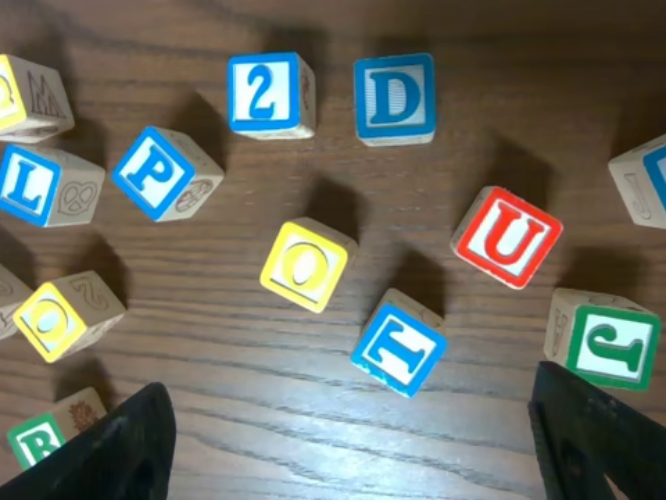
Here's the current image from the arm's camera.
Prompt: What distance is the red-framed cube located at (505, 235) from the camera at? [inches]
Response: Approx. 6.7 in.

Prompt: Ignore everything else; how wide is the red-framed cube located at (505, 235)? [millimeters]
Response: Approx. 32 mm.

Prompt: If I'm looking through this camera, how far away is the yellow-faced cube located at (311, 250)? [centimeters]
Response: Approx. 18.3 cm.

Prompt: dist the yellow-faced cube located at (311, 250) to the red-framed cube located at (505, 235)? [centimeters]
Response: Approx. 7.5 cm.

